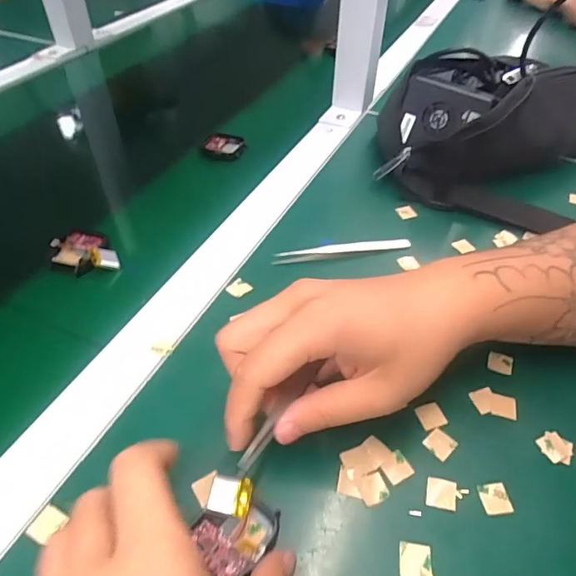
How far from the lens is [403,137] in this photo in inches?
17.42

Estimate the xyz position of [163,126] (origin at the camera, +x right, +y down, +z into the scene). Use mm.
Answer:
(-349, -455, 1308)

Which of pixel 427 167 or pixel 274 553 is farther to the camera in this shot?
pixel 427 167

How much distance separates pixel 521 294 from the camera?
0.26 meters

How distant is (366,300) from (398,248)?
0.562ft

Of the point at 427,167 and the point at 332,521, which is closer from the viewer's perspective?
the point at 332,521

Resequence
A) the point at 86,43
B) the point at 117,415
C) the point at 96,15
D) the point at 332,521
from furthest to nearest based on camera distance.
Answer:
the point at 96,15 > the point at 86,43 > the point at 117,415 > the point at 332,521

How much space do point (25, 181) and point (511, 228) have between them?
0.99 metres

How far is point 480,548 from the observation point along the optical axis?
236 mm

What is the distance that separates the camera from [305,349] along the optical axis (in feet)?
0.71

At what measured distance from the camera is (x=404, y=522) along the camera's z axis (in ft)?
0.80

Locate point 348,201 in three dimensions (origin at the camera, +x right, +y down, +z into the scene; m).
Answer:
(0.058, -0.083, 0.447)

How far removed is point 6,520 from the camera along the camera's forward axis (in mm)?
236

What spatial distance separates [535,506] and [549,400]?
73 mm

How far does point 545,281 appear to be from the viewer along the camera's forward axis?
0.867ft

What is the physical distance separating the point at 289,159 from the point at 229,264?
6.59 inches

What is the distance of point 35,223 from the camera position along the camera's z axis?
104.2 cm

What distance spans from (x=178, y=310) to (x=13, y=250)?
2.893 ft

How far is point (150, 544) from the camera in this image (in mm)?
167

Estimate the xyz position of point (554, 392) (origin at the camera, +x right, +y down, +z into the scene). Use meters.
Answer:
(0.174, 0.068, 0.303)

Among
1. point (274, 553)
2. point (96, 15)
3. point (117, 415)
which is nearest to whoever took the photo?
point (274, 553)

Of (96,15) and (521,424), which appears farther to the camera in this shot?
(96,15)

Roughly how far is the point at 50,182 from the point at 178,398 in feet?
3.04
